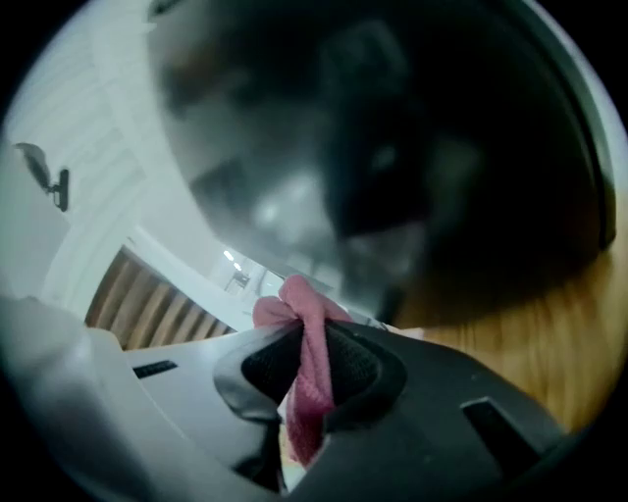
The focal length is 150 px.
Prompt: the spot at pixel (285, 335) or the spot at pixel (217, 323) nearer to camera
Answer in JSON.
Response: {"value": "spot at pixel (285, 335)"}

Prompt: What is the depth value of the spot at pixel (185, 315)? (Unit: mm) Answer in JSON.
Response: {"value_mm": 1628}

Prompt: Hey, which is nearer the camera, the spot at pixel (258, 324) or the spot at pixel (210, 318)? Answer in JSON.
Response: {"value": "spot at pixel (258, 324)"}

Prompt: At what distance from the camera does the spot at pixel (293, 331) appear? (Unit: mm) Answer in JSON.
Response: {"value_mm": 87}

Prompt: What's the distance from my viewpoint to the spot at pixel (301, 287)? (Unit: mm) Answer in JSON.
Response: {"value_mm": 105}

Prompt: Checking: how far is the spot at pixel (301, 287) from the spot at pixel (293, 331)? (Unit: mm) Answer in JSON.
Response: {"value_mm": 31}

